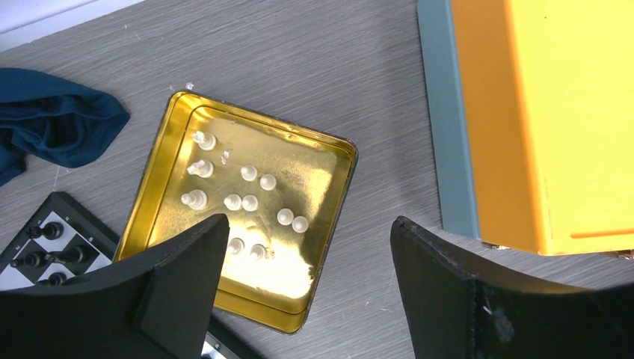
The gripper's remaining advance to be level with the gold tray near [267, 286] is 0.04 meters.
The Euclidean distance from the gripper fingertips to the small square chessboard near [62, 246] is 0.29 meters.
